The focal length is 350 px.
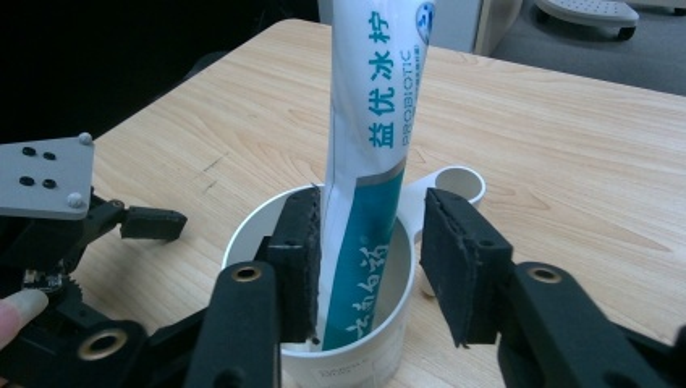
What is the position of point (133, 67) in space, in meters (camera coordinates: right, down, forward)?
(-0.765, -0.471, 1.281)

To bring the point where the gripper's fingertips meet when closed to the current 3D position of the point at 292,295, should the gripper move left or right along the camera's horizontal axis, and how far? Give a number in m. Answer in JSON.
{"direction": "left", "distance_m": 0.019}

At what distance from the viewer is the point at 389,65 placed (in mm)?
99

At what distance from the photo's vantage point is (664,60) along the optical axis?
132.9 centimetres

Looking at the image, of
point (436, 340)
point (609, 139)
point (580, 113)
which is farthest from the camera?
point (580, 113)

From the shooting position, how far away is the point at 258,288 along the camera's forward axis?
0.064 meters

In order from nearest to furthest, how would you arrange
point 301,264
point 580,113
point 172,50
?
point 301,264
point 580,113
point 172,50

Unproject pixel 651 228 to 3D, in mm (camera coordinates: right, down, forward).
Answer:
(209, 23, 235)

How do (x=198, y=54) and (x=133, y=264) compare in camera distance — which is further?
(x=198, y=54)

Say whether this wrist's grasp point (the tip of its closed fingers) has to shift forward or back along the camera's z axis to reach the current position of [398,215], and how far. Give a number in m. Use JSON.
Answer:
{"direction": "forward", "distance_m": 0.031}

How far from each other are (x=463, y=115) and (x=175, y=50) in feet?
4.603

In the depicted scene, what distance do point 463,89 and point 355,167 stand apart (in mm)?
289

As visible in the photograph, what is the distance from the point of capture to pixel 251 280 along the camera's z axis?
6.7cm

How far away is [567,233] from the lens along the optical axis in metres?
0.239

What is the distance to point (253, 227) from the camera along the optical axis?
0.154m

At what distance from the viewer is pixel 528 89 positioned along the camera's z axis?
1.138 feet

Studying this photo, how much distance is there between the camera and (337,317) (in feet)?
0.446

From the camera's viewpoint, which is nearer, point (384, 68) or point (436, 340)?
point (384, 68)

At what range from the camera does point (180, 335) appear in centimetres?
6.2

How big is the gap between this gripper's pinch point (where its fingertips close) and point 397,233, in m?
0.036

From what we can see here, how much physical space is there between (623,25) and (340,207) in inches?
72.81

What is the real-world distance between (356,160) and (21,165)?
0.141 metres

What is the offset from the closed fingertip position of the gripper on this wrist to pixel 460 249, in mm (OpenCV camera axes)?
(17, 4, -36)

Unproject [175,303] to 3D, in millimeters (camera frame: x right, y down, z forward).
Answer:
(-112, 73, 235)

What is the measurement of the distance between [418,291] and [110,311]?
205 mm

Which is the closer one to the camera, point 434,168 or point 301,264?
point 301,264

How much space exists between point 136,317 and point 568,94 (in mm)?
411
